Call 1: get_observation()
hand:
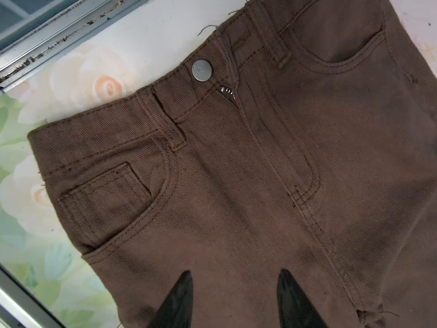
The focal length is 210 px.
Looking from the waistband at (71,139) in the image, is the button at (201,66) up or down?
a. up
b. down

a

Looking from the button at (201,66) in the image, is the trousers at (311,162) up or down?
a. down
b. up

a

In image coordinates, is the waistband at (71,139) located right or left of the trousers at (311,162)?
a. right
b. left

b

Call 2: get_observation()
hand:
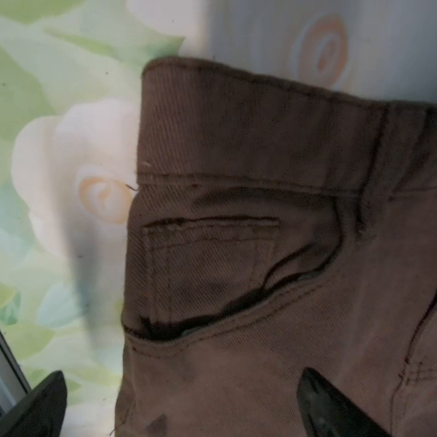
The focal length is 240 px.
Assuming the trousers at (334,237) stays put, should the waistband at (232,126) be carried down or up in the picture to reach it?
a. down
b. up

a

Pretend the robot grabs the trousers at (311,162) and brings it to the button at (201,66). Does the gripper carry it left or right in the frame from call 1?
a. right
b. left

b

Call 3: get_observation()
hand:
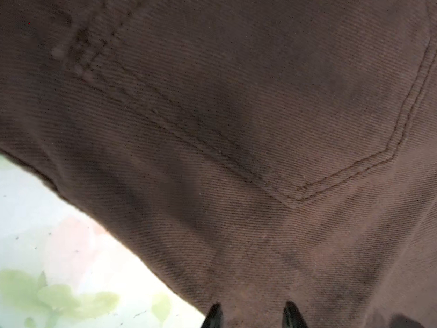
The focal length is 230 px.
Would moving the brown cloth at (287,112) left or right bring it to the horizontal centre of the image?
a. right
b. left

b

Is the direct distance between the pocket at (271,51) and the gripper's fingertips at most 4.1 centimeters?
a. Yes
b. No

b

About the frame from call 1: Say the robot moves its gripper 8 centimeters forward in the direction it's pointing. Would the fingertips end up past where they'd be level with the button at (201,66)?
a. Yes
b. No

b

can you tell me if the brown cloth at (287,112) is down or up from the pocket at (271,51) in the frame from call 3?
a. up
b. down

b

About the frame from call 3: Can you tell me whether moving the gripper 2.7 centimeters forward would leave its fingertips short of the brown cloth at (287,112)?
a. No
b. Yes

b

